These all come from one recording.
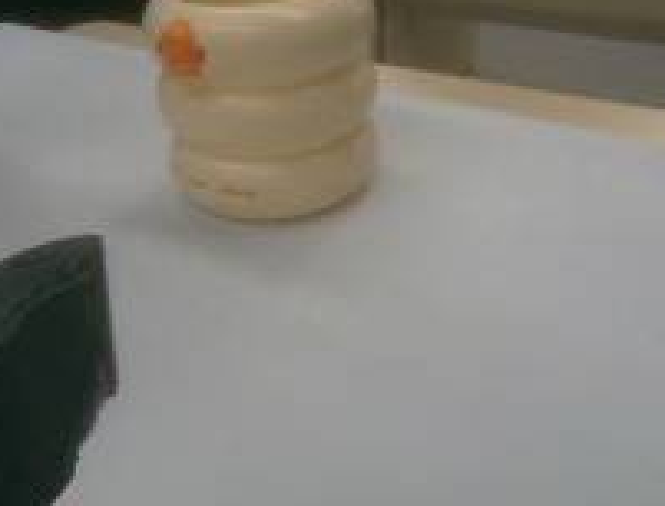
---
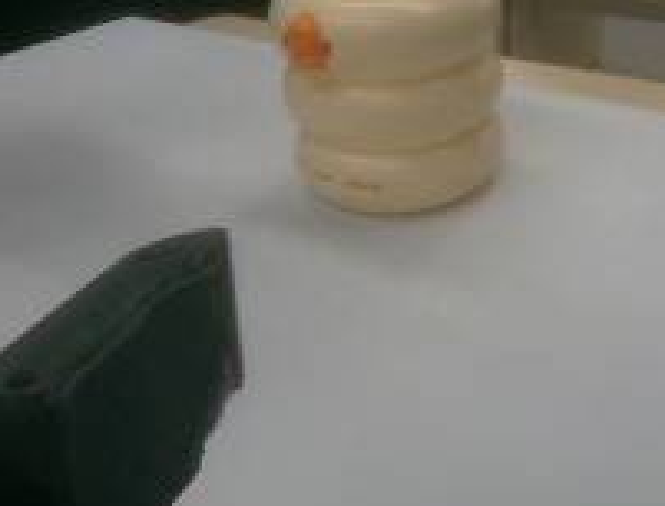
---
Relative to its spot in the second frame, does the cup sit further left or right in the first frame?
left
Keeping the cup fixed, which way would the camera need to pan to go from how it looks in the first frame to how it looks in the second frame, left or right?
left
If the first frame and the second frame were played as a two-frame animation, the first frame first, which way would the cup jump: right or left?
right
